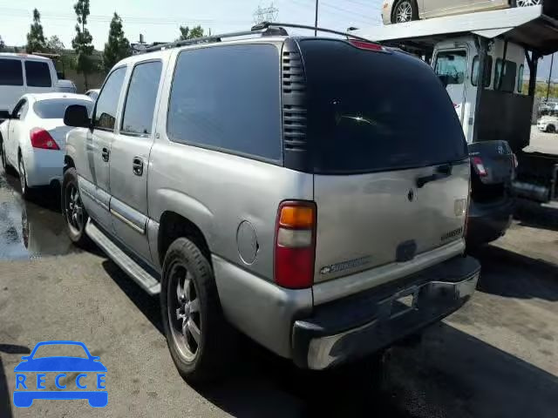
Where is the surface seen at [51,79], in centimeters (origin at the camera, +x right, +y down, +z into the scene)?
(-614, -350, 1323)

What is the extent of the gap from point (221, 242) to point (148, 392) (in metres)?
1.14

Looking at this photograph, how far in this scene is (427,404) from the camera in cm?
297

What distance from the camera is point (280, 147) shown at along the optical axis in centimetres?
240

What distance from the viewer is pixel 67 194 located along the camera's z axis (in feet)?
18.6

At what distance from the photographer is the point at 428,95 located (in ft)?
10.3

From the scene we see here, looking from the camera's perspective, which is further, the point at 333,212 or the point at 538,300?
the point at 538,300

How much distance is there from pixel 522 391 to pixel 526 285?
2123 mm

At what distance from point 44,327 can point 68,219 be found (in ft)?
7.34

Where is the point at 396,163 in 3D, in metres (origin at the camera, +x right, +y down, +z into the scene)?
(0.65, -0.25, 2.69)

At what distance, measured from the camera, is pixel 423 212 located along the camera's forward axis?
111 inches

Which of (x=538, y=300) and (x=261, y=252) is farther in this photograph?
(x=538, y=300)

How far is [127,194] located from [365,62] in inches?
81.0

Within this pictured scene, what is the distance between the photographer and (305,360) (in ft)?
7.60

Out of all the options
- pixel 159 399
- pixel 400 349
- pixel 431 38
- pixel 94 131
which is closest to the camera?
pixel 159 399

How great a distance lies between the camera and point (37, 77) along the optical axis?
13.1 m

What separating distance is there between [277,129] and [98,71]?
49.0 m

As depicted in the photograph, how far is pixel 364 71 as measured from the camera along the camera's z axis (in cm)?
277

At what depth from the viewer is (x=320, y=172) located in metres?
2.33

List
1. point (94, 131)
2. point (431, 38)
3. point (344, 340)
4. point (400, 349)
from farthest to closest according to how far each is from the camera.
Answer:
1. point (431, 38)
2. point (94, 131)
3. point (400, 349)
4. point (344, 340)

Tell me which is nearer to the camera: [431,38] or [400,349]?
[400,349]

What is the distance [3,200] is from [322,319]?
6943 mm

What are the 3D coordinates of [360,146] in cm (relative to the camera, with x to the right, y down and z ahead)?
(42, -32, 255)
